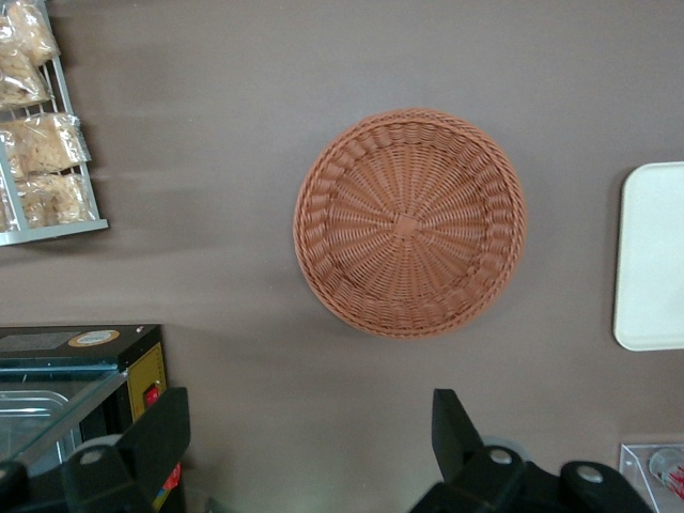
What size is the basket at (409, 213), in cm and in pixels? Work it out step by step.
Actual size: about 29.0 cm
Edge pixels: (294, 223), (525, 223)
Size in the image = 525 - 294 = 231 px
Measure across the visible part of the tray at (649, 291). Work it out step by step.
Actual size: about 26.6 cm
Edge pixels: (648, 165), (648, 350)
Size in the image = 350 - 165 = 185 px
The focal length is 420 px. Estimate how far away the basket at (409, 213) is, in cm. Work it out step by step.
Depth = focal length * actual size / size in the image = 420 * 29.0 / 231 = 52.7 cm
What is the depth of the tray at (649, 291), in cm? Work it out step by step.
Depth = focal length * actual size / size in the image = 420 * 26.6 / 185 = 60.4 cm
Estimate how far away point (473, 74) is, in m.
0.541
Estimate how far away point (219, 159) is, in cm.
57.1
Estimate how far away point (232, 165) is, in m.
0.571
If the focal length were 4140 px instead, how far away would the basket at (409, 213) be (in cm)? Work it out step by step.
Depth = focal length * actual size / size in the image = 4140 * 29.0 / 231 = 519.7 cm
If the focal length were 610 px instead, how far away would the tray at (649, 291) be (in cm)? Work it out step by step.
Depth = focal length * actual size / size in the image = 610 * 26.6 / 185 = 87.7 cm
